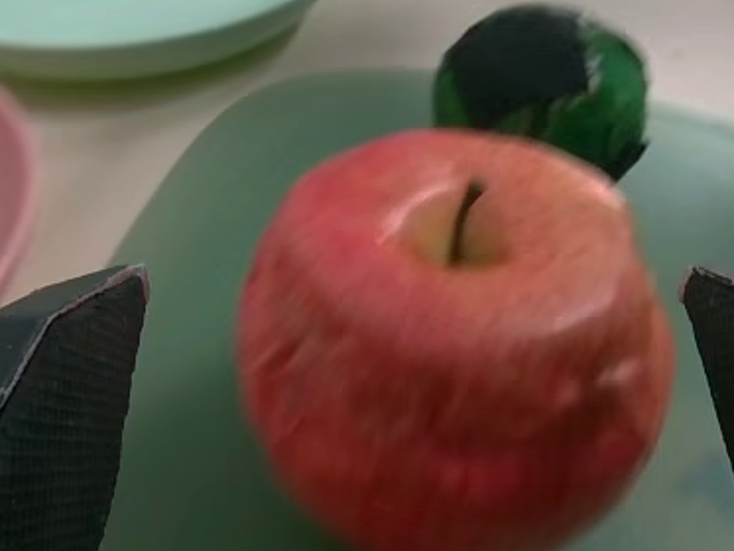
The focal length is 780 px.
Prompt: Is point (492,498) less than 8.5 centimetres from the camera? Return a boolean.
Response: False

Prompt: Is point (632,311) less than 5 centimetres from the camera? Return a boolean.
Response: False

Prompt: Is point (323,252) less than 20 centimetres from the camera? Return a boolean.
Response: True

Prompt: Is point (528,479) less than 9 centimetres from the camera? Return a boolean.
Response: False

